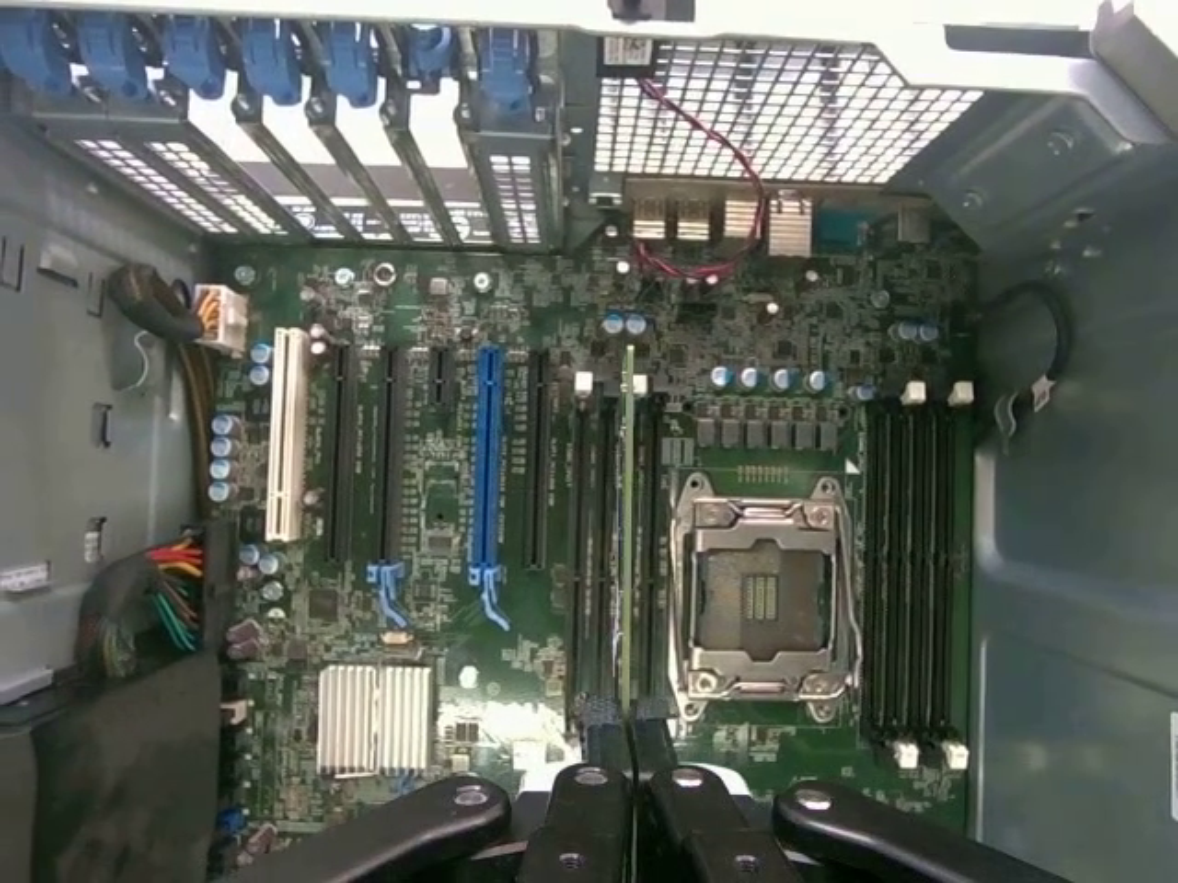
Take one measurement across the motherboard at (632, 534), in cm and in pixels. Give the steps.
Physical size ≈ 30.4 cm
Edges: (241, 547), (968, 524)
Size in pixels = √((968 − 241)² + (547 − 524)²) = 727 px
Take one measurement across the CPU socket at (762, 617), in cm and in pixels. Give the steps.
Physical size ≈ 8.3 cm
Edges: (762, 499), (762, 699)
Size in pixels = 699 − 499 = 200 px
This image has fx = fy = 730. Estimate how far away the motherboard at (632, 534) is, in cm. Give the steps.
Distance = focal length × physical size ÷ size in pixels = 730 × 30.4 ÷ 727 = 30.5 cm
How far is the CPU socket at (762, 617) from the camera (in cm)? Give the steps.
Distance = focal length × physical size ÷ size in pixels = 730 × 8.3 ÷ 200 = 30.3 cm
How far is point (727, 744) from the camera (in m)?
0.303
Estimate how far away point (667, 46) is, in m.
0.189
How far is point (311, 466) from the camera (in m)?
0.301
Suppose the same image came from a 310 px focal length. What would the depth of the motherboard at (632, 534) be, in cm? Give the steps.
Distance = focal length × physical size ÷ size in pixels = 310 × 30.4 ÷ 727 = 13.0 cm
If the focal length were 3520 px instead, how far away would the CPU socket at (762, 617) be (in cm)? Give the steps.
Distance = focal length × physical size ÷ size in pixels = 3520 × 8.3 ÷ 200 = 146.1 cm
